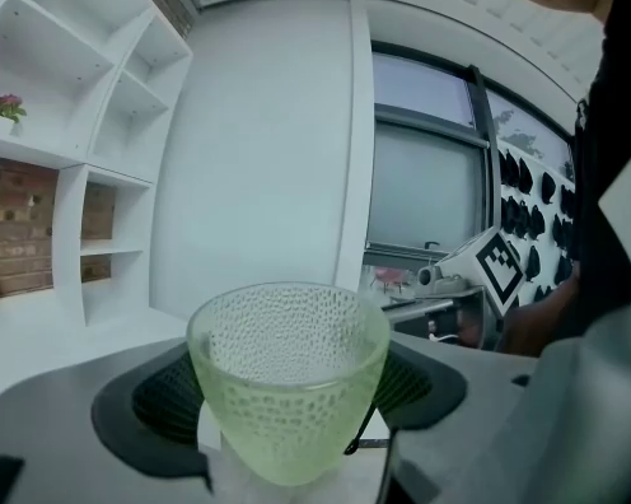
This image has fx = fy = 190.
**Tell me the distance from the viewpoint to pixel (154, 130).**
51.1 centimeters

**Tell me the distance from the viewpoint to pixel (419, 147).**
103.7 centimeters

**Tell me the distance from the viewpoint to pixel (122, 113).**
44.0 centimeters

**Tell me the distance from the viewpoint to pixel (444, 168).**
105.2 centimeters

**Tell me the distance from the viewpoint to pixel (323, 413).**
5.0 centimeters

